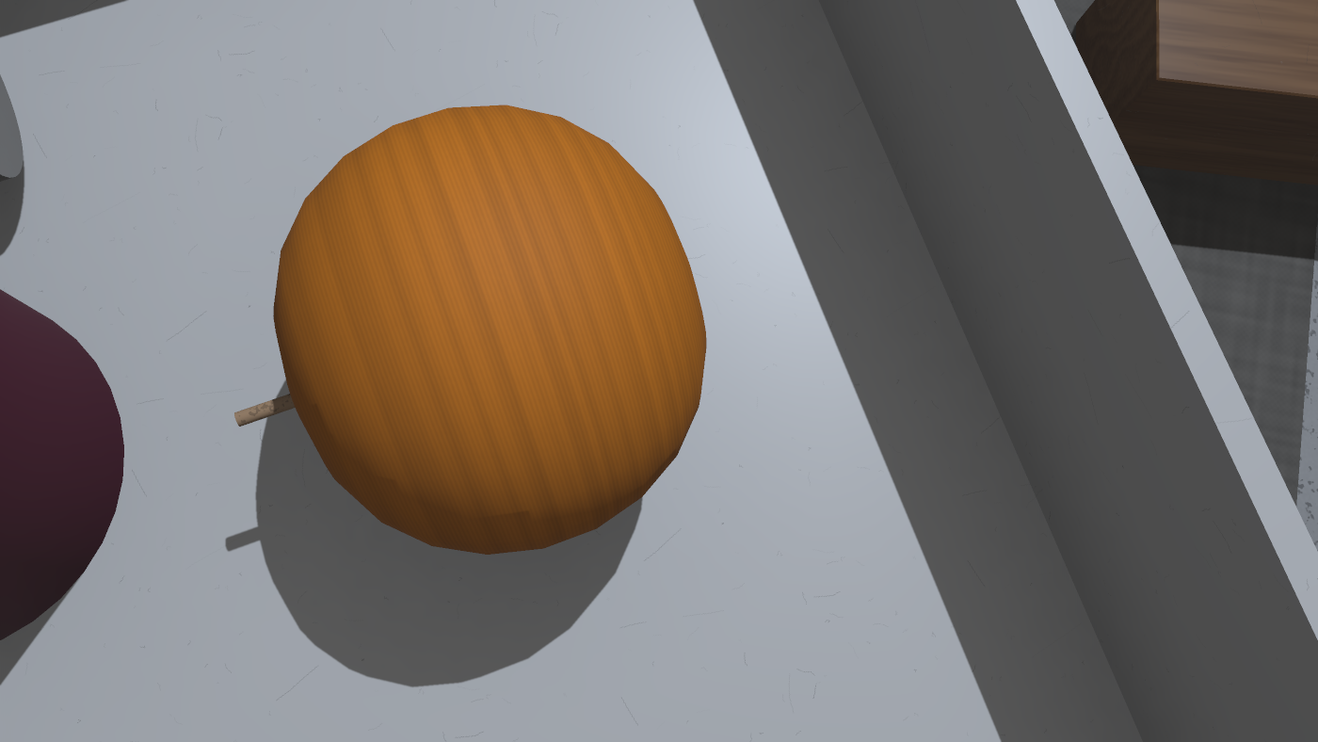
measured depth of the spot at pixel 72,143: 24.4 cm.
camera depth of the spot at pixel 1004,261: 21.9 cm.
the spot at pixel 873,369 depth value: 24.5 cm.
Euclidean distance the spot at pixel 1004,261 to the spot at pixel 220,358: 15.3 cm.
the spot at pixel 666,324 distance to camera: 17.9 cm.
